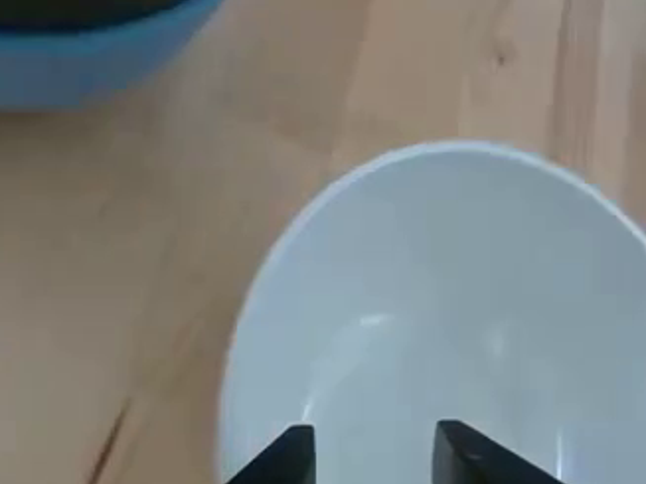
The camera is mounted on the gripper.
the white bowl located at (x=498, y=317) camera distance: 21.2 centimetres.
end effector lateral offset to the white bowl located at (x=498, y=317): Right by 5.3 centimetres.
